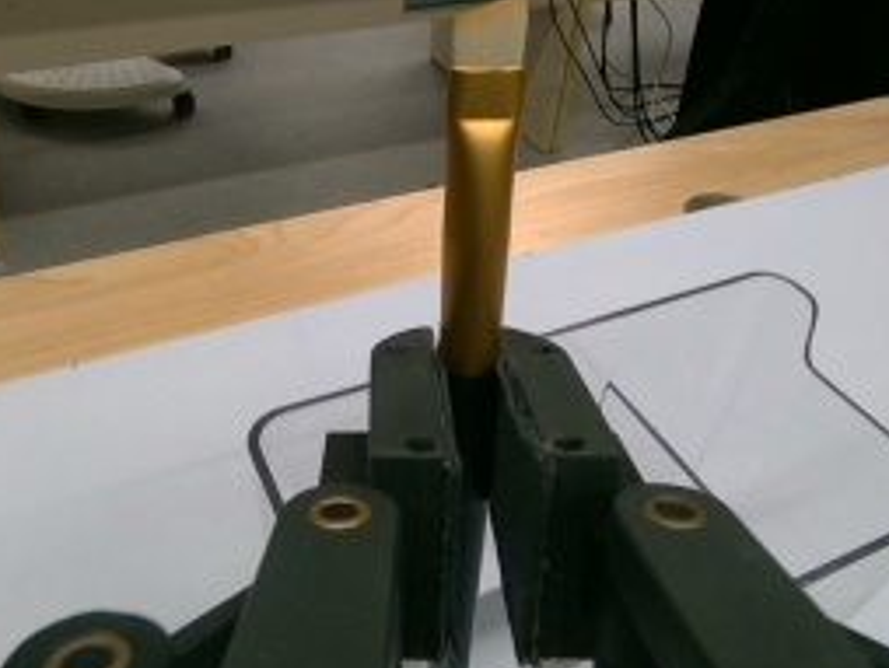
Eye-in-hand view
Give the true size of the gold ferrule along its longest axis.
About 1.5 inches.
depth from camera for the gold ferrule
About 3.5 inches.
